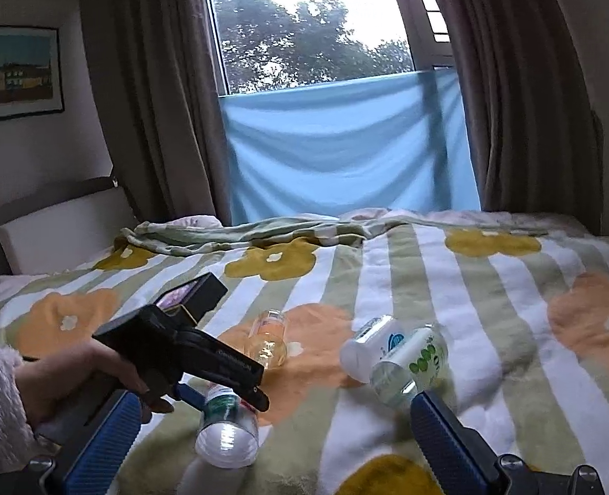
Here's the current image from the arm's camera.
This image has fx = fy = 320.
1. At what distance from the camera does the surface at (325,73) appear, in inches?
About 50.2 in.
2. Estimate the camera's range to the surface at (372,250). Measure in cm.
Approximately 78.5 cm.
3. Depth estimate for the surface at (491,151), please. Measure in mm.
The depth is 1026 mm.
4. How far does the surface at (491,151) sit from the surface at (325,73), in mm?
Around 748 mm.
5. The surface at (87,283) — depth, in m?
0.767 m or so.
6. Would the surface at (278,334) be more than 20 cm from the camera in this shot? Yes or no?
yes
